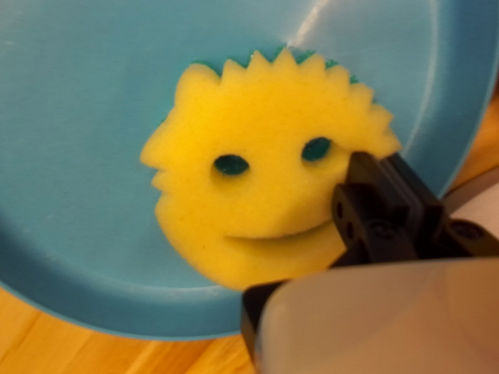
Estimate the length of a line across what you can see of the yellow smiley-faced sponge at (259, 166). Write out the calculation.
Actual size ≈ 9.9 cm
Endpoints: (202, 273), (320, 56)
Size in pixels = √((320 − 202)² + (273 − 56)²) = 247 px
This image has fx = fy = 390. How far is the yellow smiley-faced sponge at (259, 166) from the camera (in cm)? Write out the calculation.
Distance = focal length × actual size ÷ size in pixels = 390 × 9.9 ÷ 247 = 15.6 cm
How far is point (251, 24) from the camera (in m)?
0.170
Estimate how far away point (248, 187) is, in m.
0.157
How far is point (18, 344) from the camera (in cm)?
22.5
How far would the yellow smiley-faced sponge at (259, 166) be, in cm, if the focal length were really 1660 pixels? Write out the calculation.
Distance = focal length × actual size ÷ size in pixels = 1660 × 9.9 ÷ 247 = 66.5 cm
